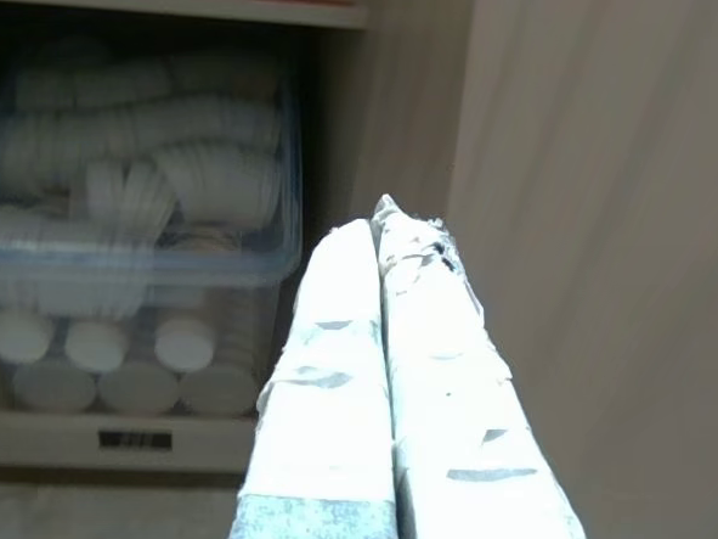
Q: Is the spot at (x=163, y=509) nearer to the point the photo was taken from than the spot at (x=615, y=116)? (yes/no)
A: No.
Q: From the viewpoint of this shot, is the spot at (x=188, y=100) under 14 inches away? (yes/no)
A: No.
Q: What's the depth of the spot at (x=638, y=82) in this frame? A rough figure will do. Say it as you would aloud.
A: Nine inches.
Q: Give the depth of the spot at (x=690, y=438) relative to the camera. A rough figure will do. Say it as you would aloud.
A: Eight inches.
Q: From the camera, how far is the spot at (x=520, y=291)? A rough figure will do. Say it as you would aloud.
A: Twelve inches.
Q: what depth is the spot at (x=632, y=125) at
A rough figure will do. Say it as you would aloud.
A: Nine inches.
